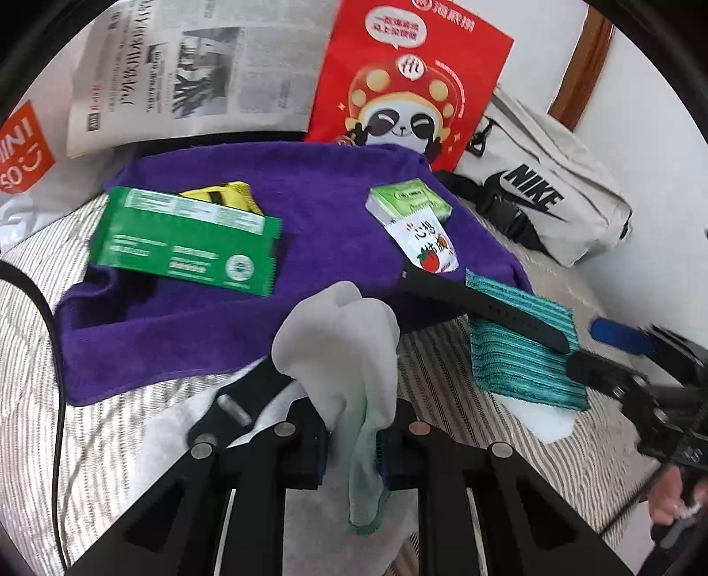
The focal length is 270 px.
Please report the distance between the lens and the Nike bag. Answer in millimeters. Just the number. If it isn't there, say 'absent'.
300
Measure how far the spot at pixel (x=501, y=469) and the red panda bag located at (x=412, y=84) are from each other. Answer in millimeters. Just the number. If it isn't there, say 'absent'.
358
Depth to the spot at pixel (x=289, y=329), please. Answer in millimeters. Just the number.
86
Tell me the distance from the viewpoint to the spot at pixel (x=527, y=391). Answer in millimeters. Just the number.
126
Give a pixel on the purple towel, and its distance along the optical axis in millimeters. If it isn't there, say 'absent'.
(x=310, y=248), 203 millimetres
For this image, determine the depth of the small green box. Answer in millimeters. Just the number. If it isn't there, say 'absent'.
233
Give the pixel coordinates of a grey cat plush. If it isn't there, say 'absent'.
absent
